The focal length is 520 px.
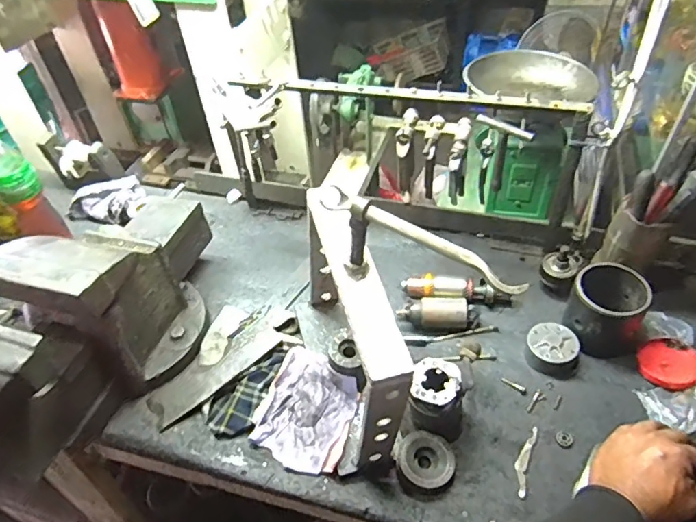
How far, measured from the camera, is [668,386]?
783 millimetres

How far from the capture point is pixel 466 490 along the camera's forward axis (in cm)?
72.0

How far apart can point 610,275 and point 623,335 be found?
10.2cm

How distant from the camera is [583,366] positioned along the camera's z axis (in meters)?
0.827

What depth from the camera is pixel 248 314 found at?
96.0 centimetres

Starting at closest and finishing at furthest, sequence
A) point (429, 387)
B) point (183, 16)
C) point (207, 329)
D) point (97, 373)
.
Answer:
point (429, 387)
point (97, 373)
point (207, 329)
point (183, 16)

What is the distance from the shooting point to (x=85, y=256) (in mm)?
729

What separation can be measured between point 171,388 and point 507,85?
2.896 feet

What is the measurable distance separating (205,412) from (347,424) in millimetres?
229

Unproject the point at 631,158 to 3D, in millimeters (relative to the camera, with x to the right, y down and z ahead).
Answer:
(698, -251, 1257)

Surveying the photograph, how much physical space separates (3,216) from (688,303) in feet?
4.517

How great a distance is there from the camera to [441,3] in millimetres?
2636

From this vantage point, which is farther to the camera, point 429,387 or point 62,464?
point 62,464

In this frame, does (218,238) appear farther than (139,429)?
Yes

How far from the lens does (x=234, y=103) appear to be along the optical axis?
0.924m

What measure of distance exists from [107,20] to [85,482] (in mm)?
1059

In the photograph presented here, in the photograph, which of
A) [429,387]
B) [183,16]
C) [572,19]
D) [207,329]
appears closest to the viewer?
[429,387]

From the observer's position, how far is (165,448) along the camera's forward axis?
788 millimetres

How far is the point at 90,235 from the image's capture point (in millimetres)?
859

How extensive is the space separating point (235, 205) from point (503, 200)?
605 millimetres

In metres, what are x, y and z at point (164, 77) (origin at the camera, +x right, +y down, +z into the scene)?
(-0.489, -0.489, 1.383)

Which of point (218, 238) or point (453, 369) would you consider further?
point (218, 238)

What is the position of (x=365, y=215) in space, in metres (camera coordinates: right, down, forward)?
(0.019, -0.048, 0.548)
